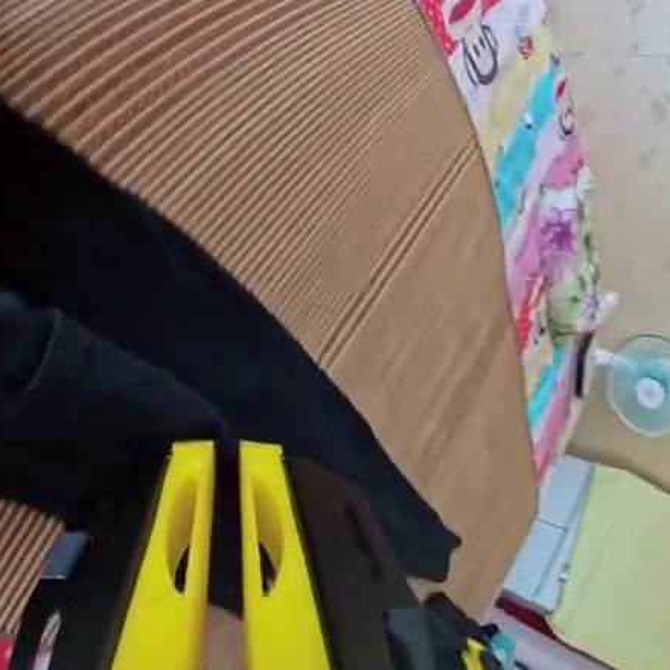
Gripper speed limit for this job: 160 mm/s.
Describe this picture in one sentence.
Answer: A wrist-level view shows yellow gripper fingers over a dark piece of clothing on a brown ribbed surface, with a colorful patterned cloth and a fan in the background.
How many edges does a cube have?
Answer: Twelve edges
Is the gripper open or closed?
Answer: The gripper looks nearly closed, with only a narrow gap between its fingers.
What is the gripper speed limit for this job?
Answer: The gripper speed limit is 160 mm/s.
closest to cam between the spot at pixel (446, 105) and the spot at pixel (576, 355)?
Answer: the spot at pixel (446, 105)
